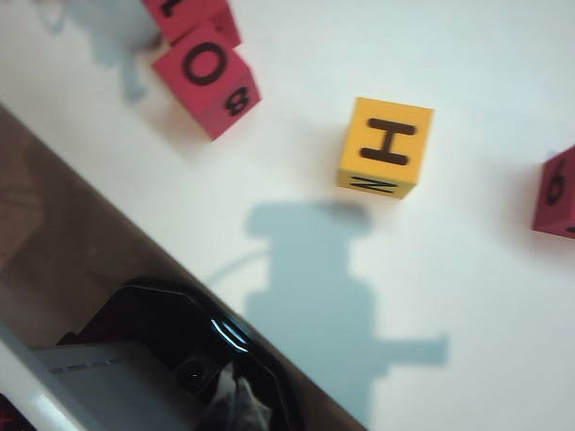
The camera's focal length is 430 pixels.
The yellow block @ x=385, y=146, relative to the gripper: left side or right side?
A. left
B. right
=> B.
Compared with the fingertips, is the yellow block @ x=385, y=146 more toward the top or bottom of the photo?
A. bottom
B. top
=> B.
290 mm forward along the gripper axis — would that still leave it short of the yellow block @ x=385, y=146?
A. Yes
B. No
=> B.
